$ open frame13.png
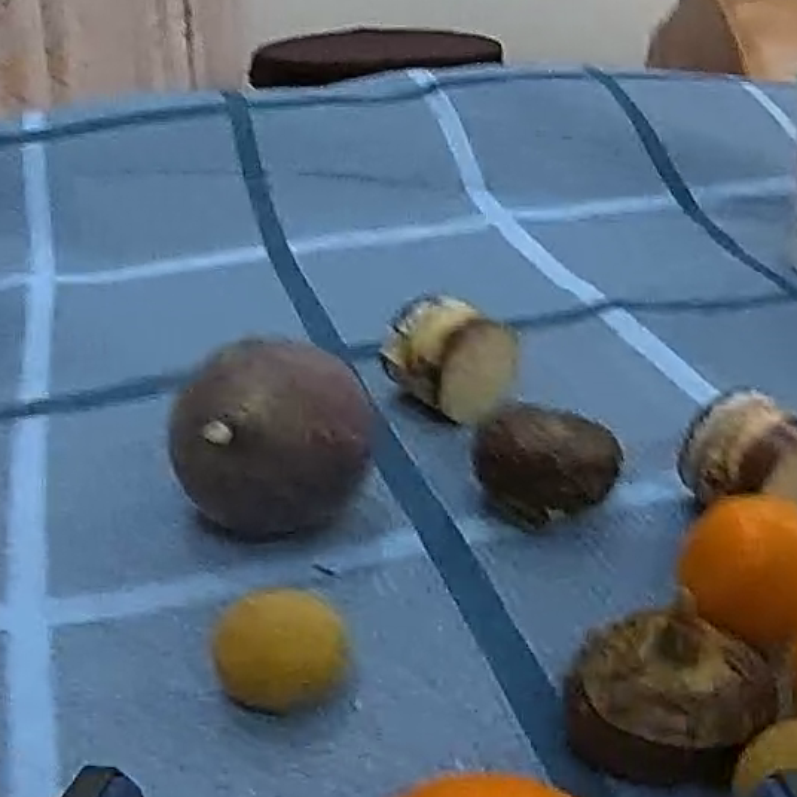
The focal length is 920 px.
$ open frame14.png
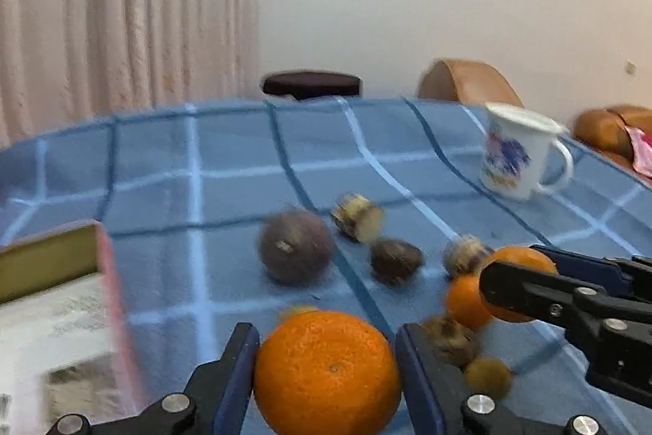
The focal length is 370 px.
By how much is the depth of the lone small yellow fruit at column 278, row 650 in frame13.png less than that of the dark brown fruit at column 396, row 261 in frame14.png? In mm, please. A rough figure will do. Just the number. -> 69
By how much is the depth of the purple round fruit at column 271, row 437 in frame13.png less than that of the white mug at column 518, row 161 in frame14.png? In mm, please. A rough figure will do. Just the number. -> 165
